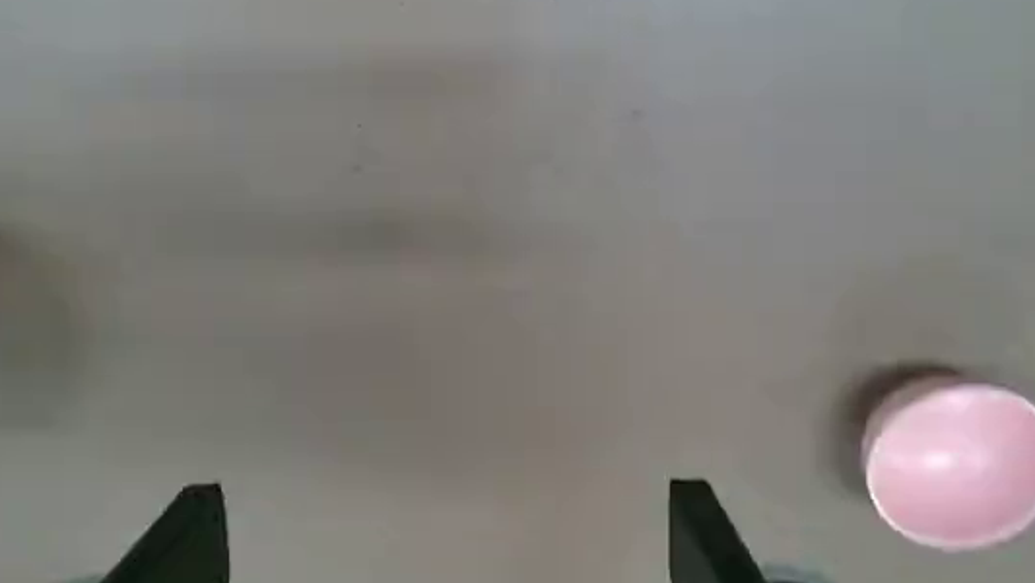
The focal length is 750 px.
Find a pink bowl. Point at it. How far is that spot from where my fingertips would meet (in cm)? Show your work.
Where the fingertips would meet: pixel (454, 486), depth ≈ 15.6 cm
Pink bowl: pixel (964, 465), depth ≈ 50.0 cm
Forward = object depth − fingertip depth = 50.0 − 15.6 = 34.4 cm
Right of the fingertips ≈ 32.3 cm
Down from the fingertips ≈ 10.8 cm
Total distance = √(forward² + right² + down²) = √(34.4² + 32.3² + 10.8²) = 48.4 cm
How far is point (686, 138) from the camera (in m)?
0.489
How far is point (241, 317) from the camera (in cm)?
56.2
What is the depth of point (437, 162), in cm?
51.1
